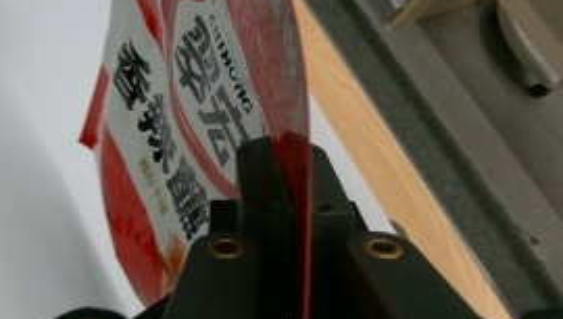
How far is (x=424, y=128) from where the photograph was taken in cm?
144.8

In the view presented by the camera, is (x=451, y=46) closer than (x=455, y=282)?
No

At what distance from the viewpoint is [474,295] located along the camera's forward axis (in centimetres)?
48.6

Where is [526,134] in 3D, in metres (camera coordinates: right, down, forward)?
(0.836, -0.088, 1.638)

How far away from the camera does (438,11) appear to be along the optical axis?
5.616 ft

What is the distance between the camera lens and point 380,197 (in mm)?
485

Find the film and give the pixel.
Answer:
(199,105)

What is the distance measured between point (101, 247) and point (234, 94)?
0.846 ft

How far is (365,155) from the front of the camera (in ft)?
1.64

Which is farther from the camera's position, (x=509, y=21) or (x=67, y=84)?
(x=509, y=21)

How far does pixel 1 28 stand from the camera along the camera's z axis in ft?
1.18

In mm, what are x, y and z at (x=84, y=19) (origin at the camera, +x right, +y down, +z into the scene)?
(-182, -129, 399)

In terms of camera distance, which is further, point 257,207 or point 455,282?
point 455,282

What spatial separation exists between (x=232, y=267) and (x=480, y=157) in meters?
1.56

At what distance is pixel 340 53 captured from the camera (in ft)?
4.72

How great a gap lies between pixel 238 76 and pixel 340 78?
43.8 cm

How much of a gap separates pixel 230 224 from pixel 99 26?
14.81 inches

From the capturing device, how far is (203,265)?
0.220 ft
